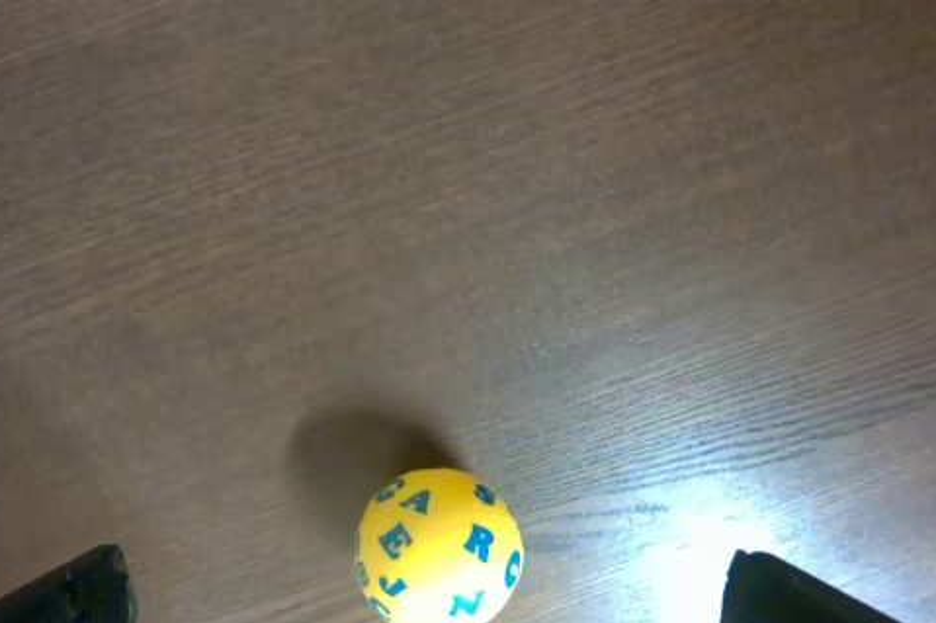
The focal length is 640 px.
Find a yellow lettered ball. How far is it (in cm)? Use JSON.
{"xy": [438, 547], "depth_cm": 22.7}
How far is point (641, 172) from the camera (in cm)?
27.4
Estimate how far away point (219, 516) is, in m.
0.279
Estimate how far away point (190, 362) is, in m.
0.267
